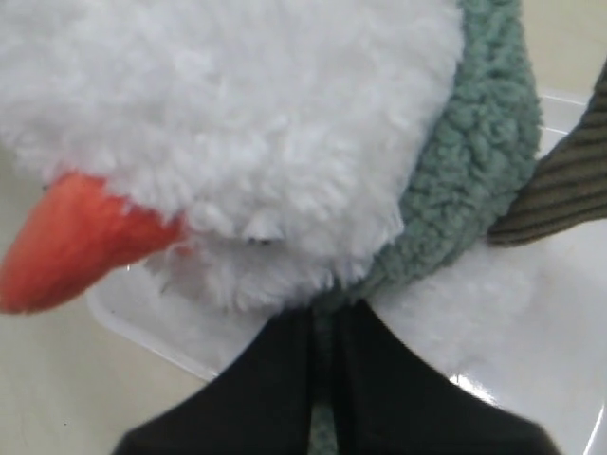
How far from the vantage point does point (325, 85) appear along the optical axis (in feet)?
0.249

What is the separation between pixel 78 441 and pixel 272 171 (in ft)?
0.712

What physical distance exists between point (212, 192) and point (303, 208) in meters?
0.015

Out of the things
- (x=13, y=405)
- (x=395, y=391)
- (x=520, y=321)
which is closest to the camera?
(x=395, y=391)

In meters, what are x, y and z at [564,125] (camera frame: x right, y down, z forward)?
(0.136, -0.043, 0.245)

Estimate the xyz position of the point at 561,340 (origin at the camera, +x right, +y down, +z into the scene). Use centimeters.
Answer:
(11.2, 5.7, 20.4)

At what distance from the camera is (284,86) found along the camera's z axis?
0.075m

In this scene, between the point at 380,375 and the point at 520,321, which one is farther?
the point at 520,321

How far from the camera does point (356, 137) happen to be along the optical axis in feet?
0.257

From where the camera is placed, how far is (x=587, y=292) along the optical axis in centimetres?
21.0

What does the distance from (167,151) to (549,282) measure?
0.200 m

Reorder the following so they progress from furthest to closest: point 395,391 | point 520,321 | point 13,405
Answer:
point 13,405
point 520,321
point 395,391

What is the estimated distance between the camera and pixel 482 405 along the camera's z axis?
0.206 ft

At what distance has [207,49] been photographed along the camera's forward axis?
0.072 meters

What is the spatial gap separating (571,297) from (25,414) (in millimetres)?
269

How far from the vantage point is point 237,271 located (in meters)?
0.089

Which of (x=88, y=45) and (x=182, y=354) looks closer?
(x=88, y=45)

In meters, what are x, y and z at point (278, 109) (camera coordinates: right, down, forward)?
(-0.004, -0.016, 0.075)

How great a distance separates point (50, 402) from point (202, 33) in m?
0.235

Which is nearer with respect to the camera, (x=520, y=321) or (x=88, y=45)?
(x=88, y=45)

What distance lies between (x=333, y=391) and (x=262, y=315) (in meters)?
0.026

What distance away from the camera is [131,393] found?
0.758ft

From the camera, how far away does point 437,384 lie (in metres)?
0.070
